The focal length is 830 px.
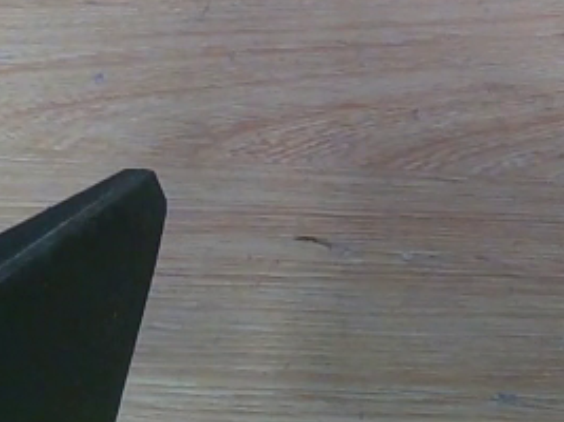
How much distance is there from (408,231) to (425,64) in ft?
0.122

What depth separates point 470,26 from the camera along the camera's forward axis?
7.03 inches

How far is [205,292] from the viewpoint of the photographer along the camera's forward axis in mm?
185

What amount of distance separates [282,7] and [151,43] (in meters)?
0.032

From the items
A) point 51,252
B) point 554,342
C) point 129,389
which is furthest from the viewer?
point 129,389

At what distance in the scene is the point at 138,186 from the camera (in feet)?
0.471

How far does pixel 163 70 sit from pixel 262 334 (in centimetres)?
6.4

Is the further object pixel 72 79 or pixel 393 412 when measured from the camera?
pixel 72 79

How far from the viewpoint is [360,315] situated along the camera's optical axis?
0.177 meters

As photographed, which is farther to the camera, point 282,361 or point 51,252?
point 282,361

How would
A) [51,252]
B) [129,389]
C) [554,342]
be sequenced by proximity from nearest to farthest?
[51,252]
[554,342]
[129,389]

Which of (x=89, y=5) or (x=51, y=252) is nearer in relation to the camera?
(x=51, y=252)

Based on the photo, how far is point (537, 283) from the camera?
169 millimetres

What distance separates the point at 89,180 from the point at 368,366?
0.075 meters

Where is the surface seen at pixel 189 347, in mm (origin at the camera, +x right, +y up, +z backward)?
(-19, -28, -185)

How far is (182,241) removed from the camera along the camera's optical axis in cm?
18.8

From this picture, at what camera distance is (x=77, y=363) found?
121mm

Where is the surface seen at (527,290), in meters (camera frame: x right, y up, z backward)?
(0.051, -0.016, -0.169)

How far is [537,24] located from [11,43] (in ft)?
0.407

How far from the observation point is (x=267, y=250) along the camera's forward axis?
0.602 feet

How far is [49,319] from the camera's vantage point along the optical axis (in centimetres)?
11.2

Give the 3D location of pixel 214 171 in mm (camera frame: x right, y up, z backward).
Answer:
(-15, 9, -188)

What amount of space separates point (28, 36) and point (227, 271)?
0.076m
